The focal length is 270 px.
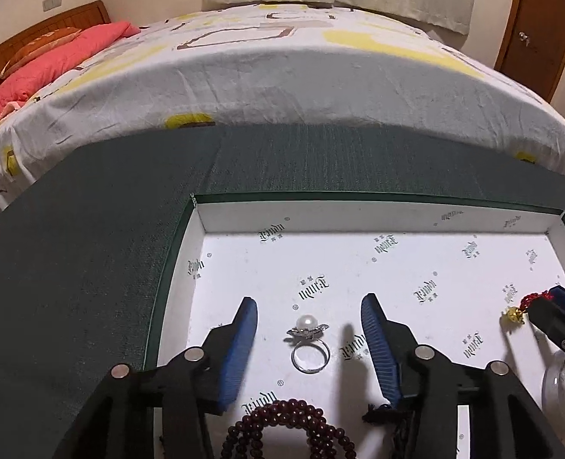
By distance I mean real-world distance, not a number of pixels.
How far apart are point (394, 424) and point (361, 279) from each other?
0.09 metres

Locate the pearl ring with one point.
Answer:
(307,343)

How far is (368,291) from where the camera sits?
147 millimetres

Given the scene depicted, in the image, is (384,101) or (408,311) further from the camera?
(384,101)

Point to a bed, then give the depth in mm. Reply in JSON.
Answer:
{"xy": [306, 57], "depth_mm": 284}

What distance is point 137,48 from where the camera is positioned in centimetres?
48.4

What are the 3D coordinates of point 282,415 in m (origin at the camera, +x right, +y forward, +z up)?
(-0.002, 0.100, -0.086)

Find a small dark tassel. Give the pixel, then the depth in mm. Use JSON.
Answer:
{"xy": [382, 414], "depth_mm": 95}

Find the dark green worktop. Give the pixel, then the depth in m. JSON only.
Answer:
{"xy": [92, 229], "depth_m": 0.198}

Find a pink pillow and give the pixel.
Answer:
[49,62]

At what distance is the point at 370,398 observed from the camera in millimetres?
108

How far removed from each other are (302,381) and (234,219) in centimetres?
10.5

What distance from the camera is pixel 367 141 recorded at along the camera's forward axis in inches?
11.23

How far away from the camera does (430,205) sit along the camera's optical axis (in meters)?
0.15

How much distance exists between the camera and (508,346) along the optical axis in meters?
0.11

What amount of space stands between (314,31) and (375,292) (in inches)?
18.81

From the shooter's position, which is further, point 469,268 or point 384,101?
point 384,101

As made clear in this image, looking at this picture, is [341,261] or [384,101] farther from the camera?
[384,101]

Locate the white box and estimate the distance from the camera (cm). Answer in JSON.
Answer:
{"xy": [392, 216], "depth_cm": 16.2}

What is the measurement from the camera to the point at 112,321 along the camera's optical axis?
14.2cm

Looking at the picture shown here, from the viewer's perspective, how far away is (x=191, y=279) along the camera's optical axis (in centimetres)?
14.9

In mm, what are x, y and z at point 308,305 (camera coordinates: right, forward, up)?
(14, 143, -43)

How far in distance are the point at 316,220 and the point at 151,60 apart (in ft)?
1.31
